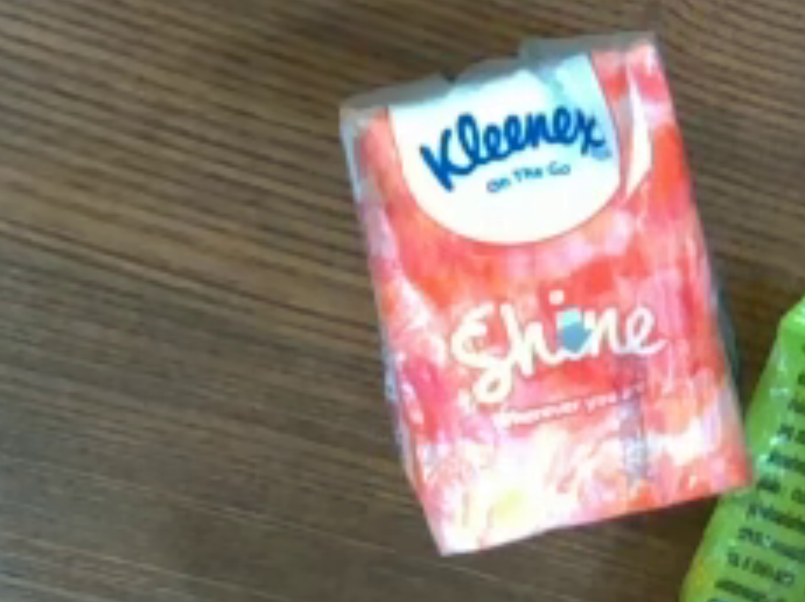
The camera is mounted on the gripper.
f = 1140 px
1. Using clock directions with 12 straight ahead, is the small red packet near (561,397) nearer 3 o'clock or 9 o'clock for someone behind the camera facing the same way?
3 o'clock
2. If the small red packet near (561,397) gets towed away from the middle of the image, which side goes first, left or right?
right
